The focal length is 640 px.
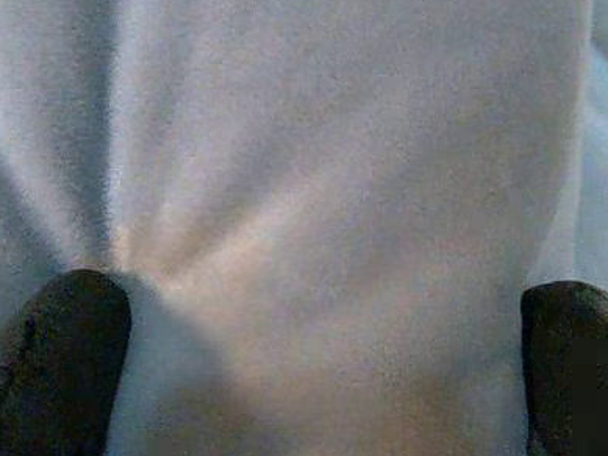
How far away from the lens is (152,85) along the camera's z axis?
3.69 inches

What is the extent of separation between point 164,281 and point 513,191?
0.174ft

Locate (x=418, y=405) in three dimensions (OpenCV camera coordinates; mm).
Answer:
(16, 25, 88)

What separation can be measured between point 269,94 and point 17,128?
0.04 metres

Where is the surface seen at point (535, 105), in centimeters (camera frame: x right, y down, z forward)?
(3.2, -1.7, 9.2)

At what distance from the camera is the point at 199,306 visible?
95mm

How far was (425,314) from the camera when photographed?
90mm

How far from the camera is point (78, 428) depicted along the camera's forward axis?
0.253 feet

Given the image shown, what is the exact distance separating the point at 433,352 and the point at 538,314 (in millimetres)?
15

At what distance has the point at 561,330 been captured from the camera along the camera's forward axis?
0.280ft

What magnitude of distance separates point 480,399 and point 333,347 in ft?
0.07

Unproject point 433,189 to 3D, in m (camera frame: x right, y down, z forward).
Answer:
(0.018, -0.005, 0.090)

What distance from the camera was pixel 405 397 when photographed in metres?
0.09

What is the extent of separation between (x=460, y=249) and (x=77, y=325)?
5.4cm

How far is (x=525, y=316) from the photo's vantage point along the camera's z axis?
0.303 feet

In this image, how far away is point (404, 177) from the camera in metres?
0.09

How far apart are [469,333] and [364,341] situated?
0.01 metres

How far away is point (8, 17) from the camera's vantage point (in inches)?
3.67
